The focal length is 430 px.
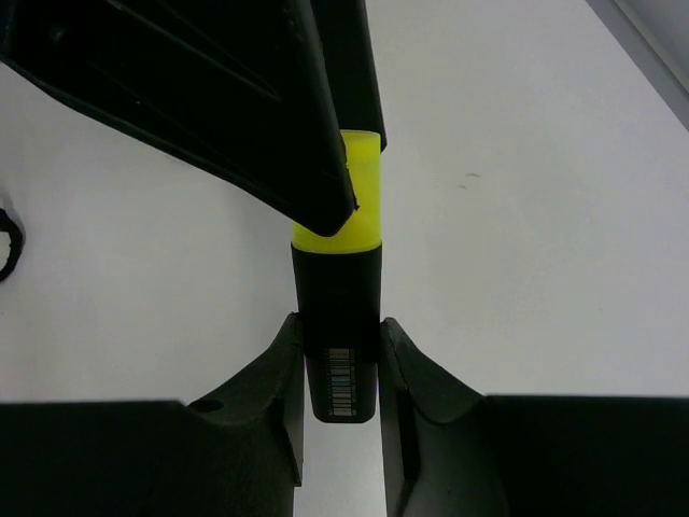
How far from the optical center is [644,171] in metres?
0.405

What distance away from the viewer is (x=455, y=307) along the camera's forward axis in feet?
1.233

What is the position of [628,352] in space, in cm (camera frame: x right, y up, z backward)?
(23.6, -7.6, -35.9)

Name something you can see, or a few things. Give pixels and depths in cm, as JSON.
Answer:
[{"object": "yellow-black highlighter", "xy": [336, 284], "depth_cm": 12.5}]

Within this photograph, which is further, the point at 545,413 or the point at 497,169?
the point at 497,169

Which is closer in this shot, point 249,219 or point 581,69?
point 249,219

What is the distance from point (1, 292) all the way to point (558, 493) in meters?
0.505

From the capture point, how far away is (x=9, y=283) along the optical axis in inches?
15.69

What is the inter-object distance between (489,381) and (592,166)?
233 millimetres

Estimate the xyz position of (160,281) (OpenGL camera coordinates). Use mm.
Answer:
(-178, -17, -393)

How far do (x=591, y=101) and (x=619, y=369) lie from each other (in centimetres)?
26.7

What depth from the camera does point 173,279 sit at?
39.3 centimetres

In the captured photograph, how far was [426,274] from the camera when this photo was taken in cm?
38.5

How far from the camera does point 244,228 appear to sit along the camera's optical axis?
405mm

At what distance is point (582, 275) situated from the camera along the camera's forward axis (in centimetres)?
37.9

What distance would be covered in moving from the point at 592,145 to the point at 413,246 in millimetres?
208

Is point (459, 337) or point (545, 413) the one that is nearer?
point (545, 413)

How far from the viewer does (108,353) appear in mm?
376
